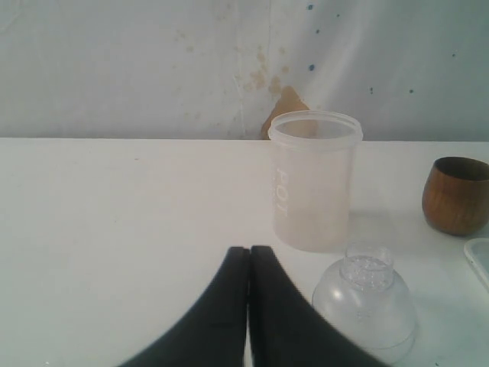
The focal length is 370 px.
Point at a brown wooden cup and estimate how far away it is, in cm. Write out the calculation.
Location: (457, 196)
Edge pixels: (455, 157), (455, 235)
Span in the image = 235 − 157 = 78 px
Real span ≈ 9.1 cm
Depth = focal length × real span ÷ span in the image = 370 × 9.1 ÷ 78 = 43.2 cm
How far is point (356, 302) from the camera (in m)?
0.291
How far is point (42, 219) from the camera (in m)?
0.486
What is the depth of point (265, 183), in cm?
56.2
